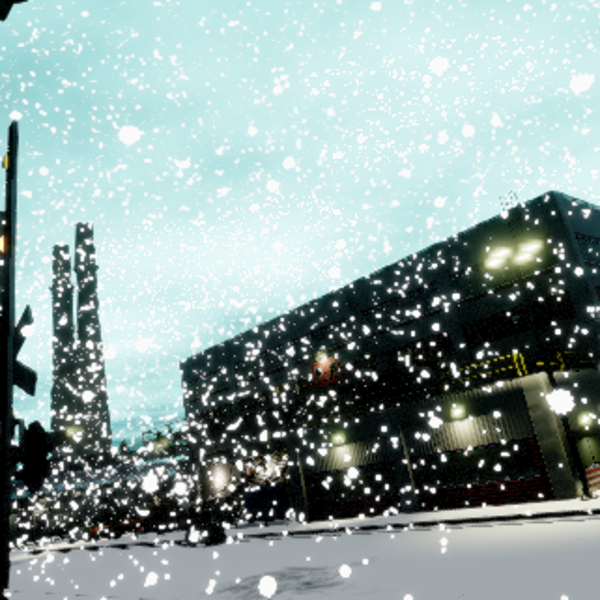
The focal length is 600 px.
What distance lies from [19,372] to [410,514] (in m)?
25.6

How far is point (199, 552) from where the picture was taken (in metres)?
32.7

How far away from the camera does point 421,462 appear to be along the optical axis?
96.4 feet

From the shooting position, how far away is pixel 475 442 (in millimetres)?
27953

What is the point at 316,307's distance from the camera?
4762 centimetres

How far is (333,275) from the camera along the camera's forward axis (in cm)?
686

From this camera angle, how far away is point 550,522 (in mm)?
21456

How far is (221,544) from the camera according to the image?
34409 millimetres

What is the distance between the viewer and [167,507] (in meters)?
46.4

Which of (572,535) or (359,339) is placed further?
(359,339)

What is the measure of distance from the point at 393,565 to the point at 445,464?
1107 centimetres

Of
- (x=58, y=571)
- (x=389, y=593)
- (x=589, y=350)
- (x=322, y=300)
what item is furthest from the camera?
(x=322, y=300)

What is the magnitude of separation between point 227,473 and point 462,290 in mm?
28964

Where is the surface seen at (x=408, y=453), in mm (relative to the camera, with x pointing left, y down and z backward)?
(-5371, 7442, -30715)

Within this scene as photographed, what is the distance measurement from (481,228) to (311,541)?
20505 millimetres

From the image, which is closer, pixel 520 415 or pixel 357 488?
pixel 520 415

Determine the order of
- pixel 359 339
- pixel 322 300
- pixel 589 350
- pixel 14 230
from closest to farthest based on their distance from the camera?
pixel 14 230
pixel 589 350
pixel 359 339
pixel 322 300

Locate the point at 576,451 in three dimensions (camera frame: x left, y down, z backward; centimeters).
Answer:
(-1060, 568, -2378)

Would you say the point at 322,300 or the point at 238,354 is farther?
the point at 238,354

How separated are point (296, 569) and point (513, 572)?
8.70 meters

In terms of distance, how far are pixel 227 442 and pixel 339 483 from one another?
23.2 m

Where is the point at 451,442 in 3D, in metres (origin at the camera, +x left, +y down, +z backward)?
(-7.07, 6.49, -28.90)

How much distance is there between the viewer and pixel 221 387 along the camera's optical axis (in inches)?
2241
